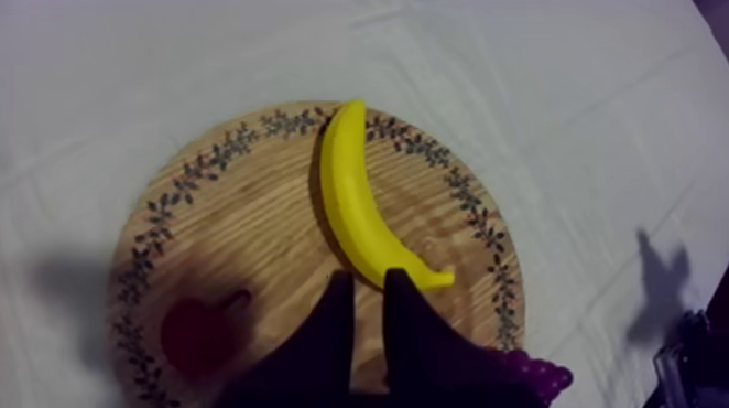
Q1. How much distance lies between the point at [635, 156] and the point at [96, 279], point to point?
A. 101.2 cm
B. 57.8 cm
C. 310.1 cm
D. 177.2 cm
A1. B

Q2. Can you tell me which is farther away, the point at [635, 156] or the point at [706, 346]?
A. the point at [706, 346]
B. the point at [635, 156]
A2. B

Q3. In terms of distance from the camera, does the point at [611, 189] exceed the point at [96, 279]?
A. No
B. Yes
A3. B

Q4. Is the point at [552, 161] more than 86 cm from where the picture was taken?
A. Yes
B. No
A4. B

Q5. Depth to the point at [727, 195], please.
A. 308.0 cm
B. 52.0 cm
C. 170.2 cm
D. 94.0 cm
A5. B

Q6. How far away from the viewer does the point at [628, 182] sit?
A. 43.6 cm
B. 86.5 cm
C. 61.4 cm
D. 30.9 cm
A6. A

